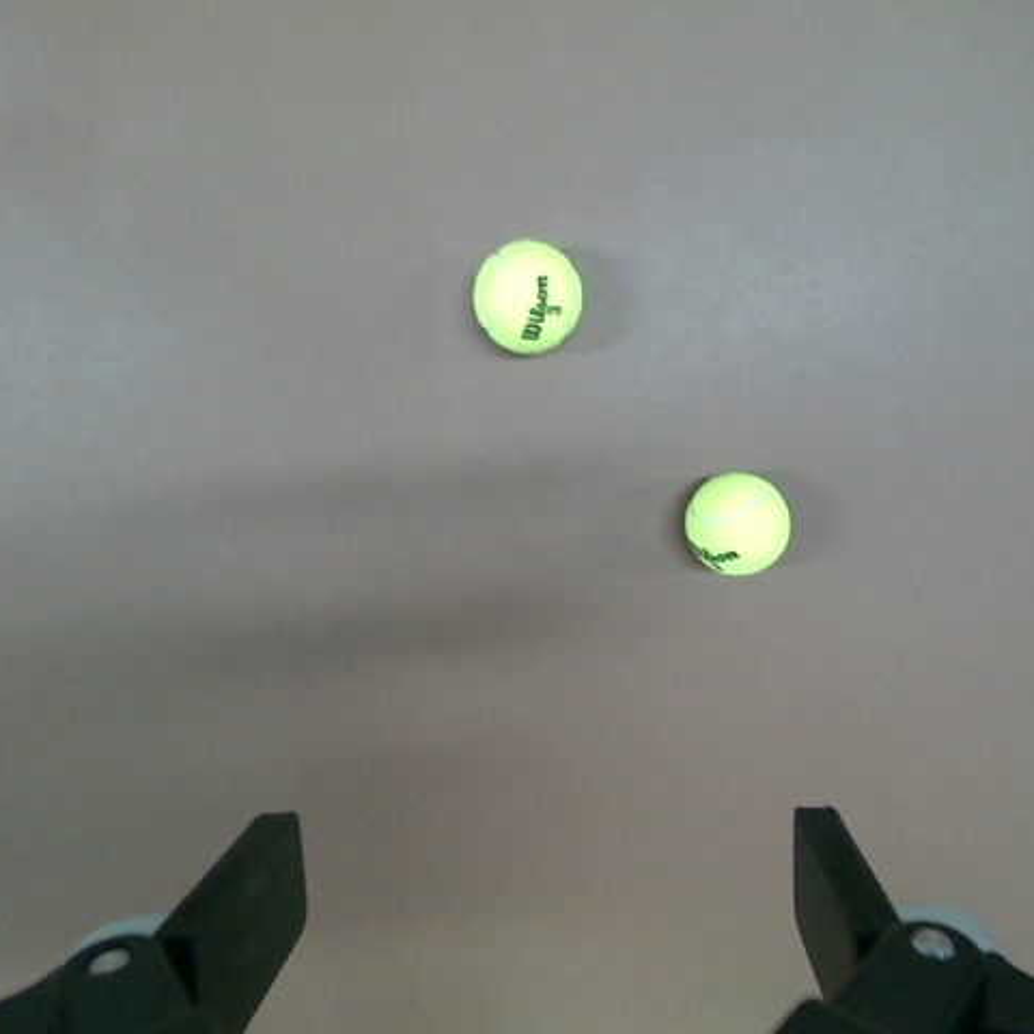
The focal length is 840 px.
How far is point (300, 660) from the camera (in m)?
0.610
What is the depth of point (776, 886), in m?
0.635
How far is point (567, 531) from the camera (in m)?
0.589
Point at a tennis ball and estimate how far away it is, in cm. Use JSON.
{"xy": [528, 300], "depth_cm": 50.2}
